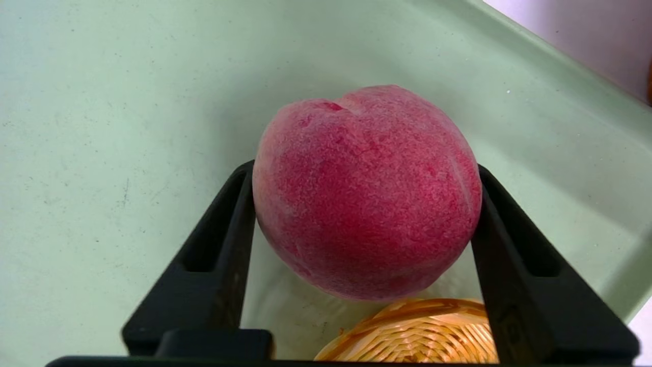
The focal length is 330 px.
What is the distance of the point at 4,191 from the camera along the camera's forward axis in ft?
0.50

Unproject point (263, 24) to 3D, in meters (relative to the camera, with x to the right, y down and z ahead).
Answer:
(-0.027, -0.067, 0.136)

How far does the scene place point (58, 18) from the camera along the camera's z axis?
13.8 cm

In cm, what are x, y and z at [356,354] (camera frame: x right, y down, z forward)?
(1.2, 7.2, 14.1)

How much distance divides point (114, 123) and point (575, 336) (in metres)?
0.17

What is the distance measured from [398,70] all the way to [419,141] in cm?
7.3

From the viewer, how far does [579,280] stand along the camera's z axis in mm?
73

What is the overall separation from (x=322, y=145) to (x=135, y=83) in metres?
0.11

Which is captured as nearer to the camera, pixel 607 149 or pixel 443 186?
pixel 443 186

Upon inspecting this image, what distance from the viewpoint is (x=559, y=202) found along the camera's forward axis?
14.6 cm

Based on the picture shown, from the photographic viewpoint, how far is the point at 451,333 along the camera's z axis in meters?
0.14

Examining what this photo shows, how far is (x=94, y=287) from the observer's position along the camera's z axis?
0.16 m

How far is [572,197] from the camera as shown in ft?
0.48

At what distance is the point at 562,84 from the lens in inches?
5.33

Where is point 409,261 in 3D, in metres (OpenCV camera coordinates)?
(0.019, 0.017, 0.076)

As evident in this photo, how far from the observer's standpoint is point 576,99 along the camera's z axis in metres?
0.14

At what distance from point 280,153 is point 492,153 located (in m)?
0.10

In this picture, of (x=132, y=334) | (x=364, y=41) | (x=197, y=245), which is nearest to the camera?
(x=132, y=334)

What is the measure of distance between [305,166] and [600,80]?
134 mm

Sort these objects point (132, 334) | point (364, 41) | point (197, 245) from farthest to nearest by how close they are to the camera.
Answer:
point (364, 41)
point (197, 245)
point (132, 334)

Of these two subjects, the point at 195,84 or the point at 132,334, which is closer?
the point at 132,334

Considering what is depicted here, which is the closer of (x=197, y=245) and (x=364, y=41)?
(x=197, y=245)

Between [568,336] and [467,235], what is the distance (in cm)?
2.9
